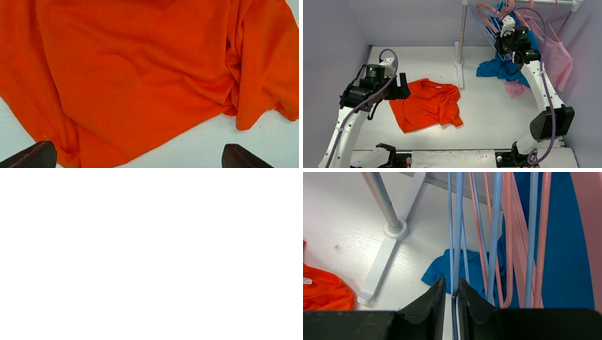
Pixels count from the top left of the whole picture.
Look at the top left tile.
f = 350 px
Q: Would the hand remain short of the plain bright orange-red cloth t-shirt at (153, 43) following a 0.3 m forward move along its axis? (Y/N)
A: N.
